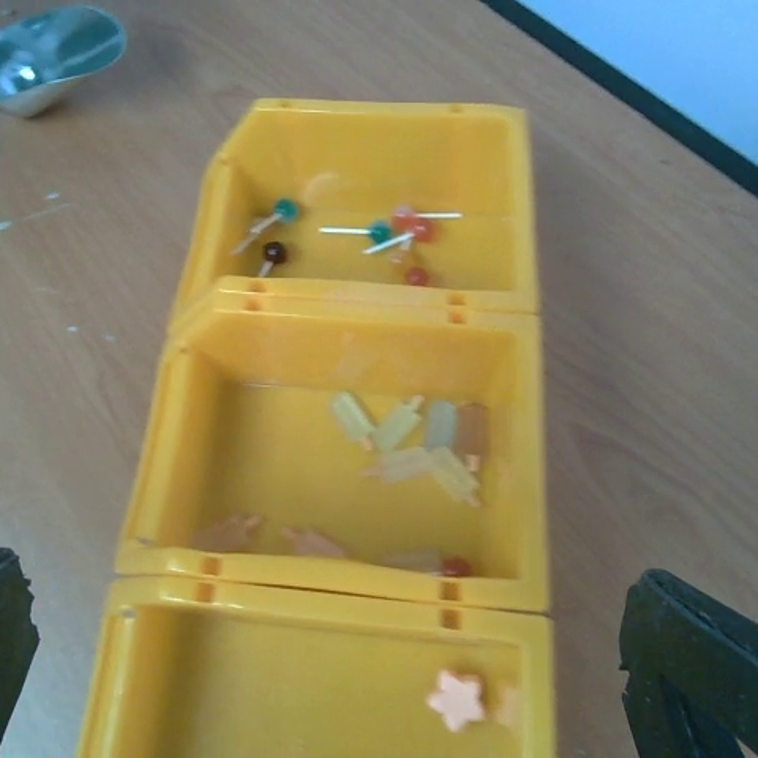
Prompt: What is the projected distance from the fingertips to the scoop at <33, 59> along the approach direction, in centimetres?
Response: 39.1cm

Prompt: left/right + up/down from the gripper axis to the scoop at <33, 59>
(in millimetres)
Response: left 204mm / up 86mm

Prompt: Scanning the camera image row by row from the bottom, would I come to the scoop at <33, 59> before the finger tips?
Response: no

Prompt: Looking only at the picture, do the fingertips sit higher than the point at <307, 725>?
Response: yes

